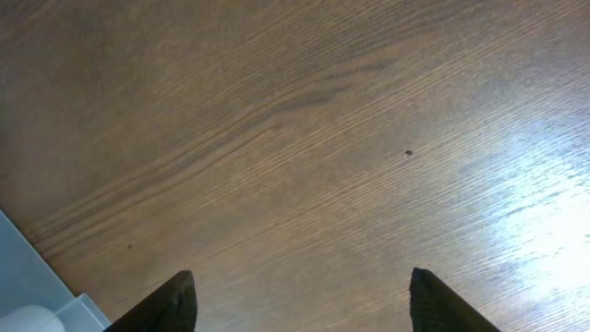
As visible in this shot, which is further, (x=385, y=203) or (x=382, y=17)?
(x=385, y=203)

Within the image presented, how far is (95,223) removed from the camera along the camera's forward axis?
13.38 inches

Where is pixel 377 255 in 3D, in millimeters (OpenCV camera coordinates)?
(70, 76, 315)

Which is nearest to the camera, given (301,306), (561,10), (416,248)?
(561,10)

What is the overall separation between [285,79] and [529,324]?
0.292 metres

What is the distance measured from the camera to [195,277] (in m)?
0.341

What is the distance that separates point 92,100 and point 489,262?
1.181 feet

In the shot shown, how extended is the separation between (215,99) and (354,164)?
12.5 cm

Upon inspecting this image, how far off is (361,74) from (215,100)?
0.118 m

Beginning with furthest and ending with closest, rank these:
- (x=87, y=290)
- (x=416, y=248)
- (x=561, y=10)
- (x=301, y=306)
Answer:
(x=87, y=290), (x=301, y=306), (x=416, y=248), (x=561, y=10)

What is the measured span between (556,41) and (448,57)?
7.4 centimetres

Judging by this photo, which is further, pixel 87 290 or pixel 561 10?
pixel 87 290

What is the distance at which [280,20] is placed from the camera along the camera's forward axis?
0.907 ft

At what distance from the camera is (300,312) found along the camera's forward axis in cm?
33.7

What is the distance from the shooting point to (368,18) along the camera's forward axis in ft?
0.882

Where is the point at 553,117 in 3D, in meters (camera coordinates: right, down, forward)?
(0.192, -0.036, 0.271)

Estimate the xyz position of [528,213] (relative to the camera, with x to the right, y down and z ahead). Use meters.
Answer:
(0.185, 0.038, 0.291)

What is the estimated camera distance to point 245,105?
29.6cm

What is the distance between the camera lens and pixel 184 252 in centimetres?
33.6

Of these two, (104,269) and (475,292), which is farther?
(104,269)

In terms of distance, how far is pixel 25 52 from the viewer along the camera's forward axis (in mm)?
307

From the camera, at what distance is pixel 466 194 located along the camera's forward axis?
293 millimetres
